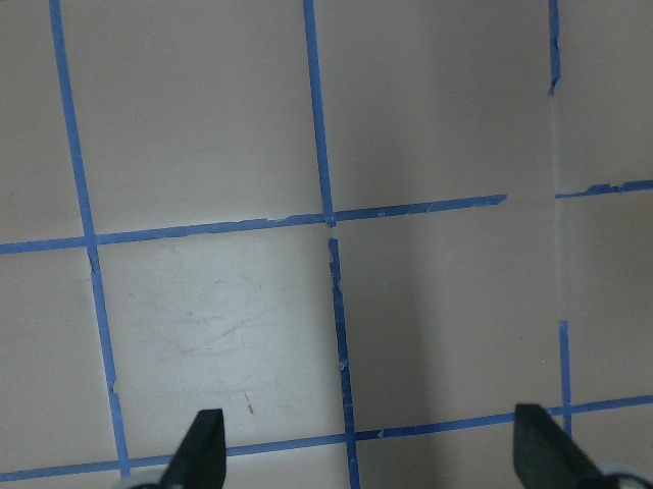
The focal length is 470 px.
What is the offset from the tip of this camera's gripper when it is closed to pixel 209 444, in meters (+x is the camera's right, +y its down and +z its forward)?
(-0.045, -0.004, -0.032)

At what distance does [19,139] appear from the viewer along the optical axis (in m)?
0.46

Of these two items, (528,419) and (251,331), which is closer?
(528,419)

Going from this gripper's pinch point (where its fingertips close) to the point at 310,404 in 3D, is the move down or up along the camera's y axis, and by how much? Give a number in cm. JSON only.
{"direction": "down", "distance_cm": 11.5}

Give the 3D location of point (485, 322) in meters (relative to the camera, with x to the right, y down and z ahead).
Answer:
(0.166, 0.085, 0.508)

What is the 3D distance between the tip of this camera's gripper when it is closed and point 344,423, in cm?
37.6

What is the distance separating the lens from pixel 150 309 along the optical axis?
1.591 ft

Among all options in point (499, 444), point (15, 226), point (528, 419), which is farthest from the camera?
point (499, 444)

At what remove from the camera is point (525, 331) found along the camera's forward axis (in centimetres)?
51.2

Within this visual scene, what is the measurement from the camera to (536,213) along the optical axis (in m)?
0.50

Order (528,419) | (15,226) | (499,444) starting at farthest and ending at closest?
1. (499,444)
2. (15,226)
3. (528,419)

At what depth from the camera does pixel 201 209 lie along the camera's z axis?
1.564ft

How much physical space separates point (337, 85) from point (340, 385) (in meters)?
0.31

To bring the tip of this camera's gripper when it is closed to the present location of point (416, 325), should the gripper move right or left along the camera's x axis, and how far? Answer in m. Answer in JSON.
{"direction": "right", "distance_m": 0.080}

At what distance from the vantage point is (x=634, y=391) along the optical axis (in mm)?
528

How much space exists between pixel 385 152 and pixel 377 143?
0.01m

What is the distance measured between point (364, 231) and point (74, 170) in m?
0.29

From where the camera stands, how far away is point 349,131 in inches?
18.77

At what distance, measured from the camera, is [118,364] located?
1.606 ft

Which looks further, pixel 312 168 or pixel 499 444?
pixel 499 444

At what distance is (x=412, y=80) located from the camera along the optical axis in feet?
1.56

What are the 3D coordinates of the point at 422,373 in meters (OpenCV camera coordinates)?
(0.099, 0.140, 0.510)

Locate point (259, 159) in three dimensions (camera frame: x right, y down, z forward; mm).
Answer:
(-72, -85, 475)

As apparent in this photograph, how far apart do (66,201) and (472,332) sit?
17.30 inches

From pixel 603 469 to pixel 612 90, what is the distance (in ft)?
1.38

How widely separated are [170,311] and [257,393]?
0.13m

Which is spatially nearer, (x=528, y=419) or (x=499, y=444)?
(x=528, y=419)
